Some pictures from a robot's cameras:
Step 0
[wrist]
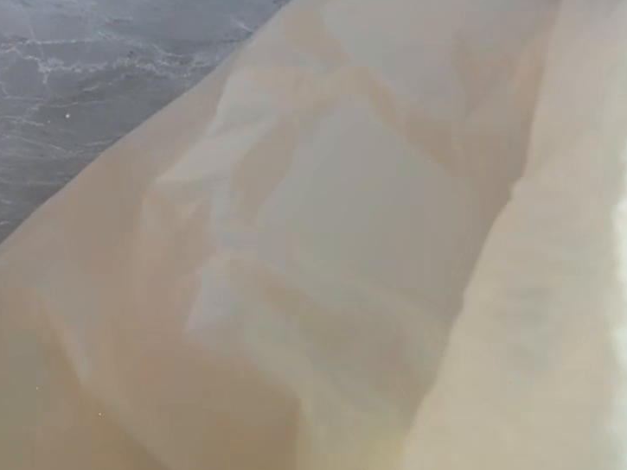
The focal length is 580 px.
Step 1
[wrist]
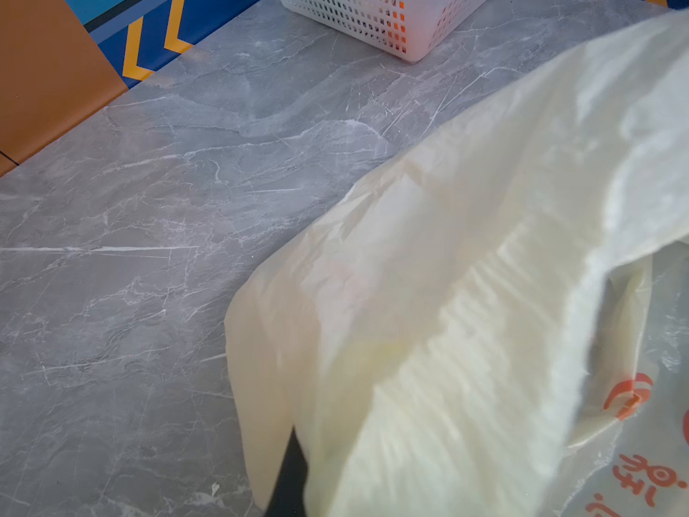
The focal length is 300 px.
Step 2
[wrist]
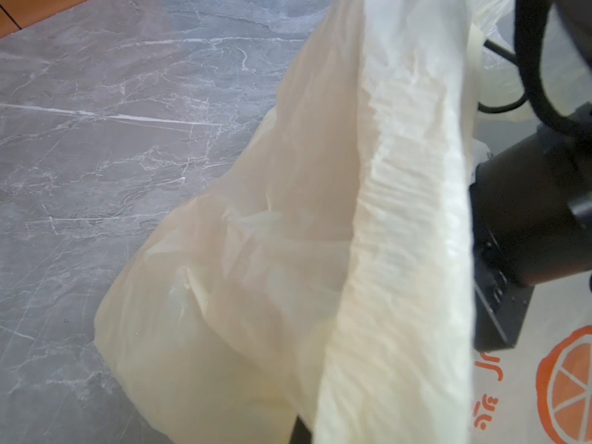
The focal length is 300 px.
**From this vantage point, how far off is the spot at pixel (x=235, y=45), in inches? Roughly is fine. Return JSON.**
{"estimate_in": 15}

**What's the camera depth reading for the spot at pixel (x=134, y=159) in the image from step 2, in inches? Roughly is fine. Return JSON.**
{"estimate_in": 13}

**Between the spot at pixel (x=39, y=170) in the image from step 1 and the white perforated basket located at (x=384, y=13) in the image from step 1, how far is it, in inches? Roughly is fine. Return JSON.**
{"estimate_in": 20}

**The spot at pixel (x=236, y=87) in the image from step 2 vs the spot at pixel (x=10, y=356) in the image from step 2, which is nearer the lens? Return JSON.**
{"estimate": "spot at pixel (x=10, y=356) in the image from step 2"}

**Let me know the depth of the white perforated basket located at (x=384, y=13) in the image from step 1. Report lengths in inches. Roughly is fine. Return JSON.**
{"estimate_in": 14}

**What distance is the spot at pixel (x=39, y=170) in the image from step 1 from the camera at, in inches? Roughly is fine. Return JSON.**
{"estimate_in": 15}

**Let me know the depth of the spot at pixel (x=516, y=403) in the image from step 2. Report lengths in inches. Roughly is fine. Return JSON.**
{"estimate_in": 8}

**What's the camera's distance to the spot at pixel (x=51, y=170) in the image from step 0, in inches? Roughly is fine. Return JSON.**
{"estimate_in": 10}

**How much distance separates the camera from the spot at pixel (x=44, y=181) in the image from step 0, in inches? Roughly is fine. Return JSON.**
{"estimate_in": 10}

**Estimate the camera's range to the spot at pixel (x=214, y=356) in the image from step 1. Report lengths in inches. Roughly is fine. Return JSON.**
{"estimate_in": 11}

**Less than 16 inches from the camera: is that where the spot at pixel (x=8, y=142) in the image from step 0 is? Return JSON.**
{"estimate": true}

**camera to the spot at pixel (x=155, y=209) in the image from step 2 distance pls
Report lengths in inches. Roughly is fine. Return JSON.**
{"estimate_in": 12}

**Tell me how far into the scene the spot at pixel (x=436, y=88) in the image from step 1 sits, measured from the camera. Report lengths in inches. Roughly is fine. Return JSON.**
{"estimate_in": 15}

